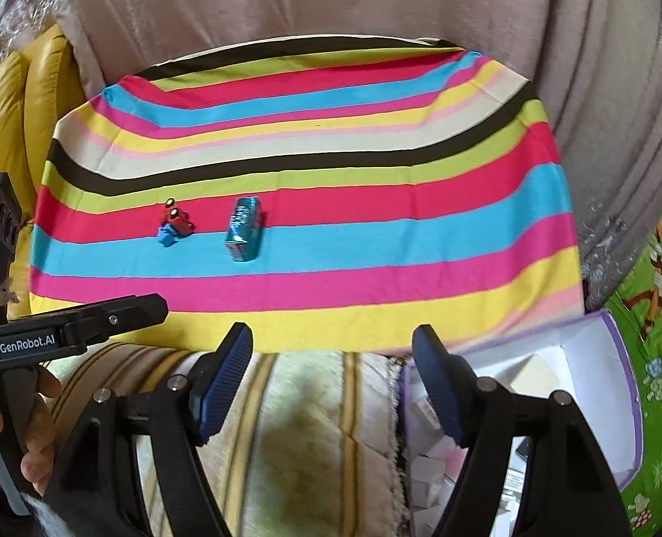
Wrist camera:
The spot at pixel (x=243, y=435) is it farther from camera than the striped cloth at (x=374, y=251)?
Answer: No.
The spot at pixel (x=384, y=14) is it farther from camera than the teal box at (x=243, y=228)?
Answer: Yes.
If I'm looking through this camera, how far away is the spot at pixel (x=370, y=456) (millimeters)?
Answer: About 152 mm.
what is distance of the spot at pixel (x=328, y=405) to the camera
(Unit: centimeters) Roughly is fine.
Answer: About 17 cm.
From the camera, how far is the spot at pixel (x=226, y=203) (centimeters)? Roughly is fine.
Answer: About 35 cm.
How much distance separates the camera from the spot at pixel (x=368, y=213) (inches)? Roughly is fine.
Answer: About 13 in.
